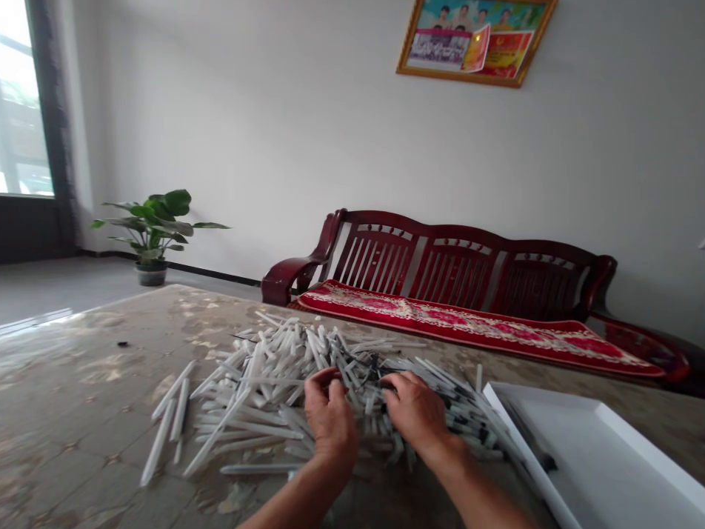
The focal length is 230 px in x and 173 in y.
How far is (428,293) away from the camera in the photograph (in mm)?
1439

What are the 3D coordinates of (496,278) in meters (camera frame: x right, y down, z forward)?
(0.902, 0.118, 1.394)

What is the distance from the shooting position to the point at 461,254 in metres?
1.412

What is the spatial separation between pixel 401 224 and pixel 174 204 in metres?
1.442

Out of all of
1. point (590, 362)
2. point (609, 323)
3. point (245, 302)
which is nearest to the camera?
point (245, 302)

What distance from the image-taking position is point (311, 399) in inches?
12.92

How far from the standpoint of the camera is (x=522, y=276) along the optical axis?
137.3 cm

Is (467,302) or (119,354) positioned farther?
(467,302)

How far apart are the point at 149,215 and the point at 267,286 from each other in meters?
1.070

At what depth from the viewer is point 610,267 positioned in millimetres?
1234

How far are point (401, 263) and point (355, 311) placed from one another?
0.606 metres

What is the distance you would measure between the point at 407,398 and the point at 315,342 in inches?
9.52

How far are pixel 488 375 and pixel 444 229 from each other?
112.6 centimetres

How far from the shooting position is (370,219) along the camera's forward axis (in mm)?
1444

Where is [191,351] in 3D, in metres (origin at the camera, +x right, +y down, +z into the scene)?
(-0.322, 0.234, 0.500)

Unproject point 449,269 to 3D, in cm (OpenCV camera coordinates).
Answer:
(60.7, 4.3, 141.2)

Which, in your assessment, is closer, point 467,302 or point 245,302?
point 245,302

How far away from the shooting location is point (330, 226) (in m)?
1.465

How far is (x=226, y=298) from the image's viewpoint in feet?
2.462

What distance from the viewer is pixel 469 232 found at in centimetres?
141.6

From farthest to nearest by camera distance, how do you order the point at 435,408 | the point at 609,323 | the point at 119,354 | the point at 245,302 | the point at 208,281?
the point at 208,281 → the point at 609,323 → the point at 245,302 → the point at 119,354 → the point at 435,408

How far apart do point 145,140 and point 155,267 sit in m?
1.056

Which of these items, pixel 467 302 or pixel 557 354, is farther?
pixel 467 302
